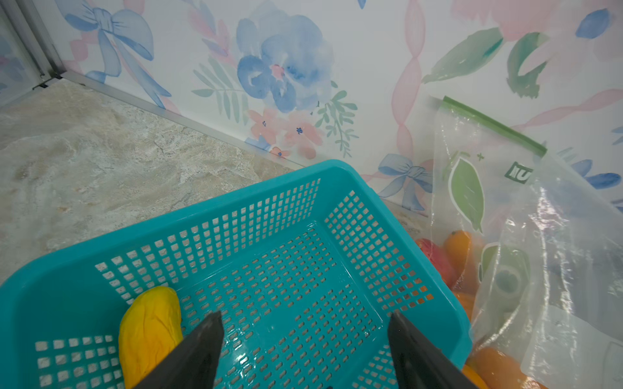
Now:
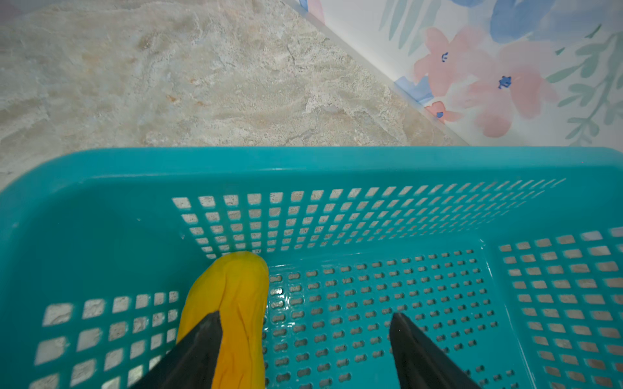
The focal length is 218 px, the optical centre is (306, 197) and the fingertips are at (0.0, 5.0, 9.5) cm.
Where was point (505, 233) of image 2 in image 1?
[321, 212]
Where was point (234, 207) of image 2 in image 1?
[135, 258]
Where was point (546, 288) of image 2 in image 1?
[345, 232]
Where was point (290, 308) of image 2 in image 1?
[201, 312]
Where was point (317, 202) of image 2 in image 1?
[187, 237]
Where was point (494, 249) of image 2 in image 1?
[323, 223]
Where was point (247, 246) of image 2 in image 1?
[156, 283]
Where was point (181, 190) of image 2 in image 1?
[97, 260]
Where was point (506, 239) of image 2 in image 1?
[324, 215]
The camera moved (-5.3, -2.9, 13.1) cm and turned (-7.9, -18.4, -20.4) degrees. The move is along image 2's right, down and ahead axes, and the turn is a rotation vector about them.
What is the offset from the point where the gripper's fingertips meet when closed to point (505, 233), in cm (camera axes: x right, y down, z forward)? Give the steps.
Same point in image 1: (321, 212)
Lens distortion: small
Without the rotation = (321, 212) rotated by (7.9, 18.4, 20.4) degrees = (393, 200)
Shift in x = 393 - 505 = -112 px
Pixels from centre = 393 - 306 = 87 px
Depth = (focal length * move right - pixels from centre * move ahead) / shift = (218 * (-5.3) - 87 * 13.1) / (-112) = (-1155.4 - 1139.7) / (-112) = -2295.1 / (-112) = 20.5 cm
Right of the camera ~ 18.7 cm
Down from the camera ~ 3.1 cm
Offset = (right, down, depth) - fingertips = (18.7, 3.1, 20.5) - (0.0, 5.0, 9.5) = (18.7, -1.9, 11.0) cm
Between the fingers? no
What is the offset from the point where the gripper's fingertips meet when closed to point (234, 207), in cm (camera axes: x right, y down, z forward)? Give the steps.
Same point in image 1: (135, 258)
Lens distortion: small, but non-square pixels can throw off triangulation
Estimated depth ~ 11.0 cm
Right of the camera = (x - centre x) * depth / focal length = (234 - 306) * 11.0 / 218 = -3.6 cm
Down from the camera = (y - centre y) * depth / focal length = (207 - 197) * 11.0 / 218 = 0.5 cm
Offset = (right, down, depth) - fingertips = (-3.6, 0.5, 11.0) - (0.0, 5.0, 9.5) = (-3.6, -4.5, 1.5) cm
Between the fingers? no
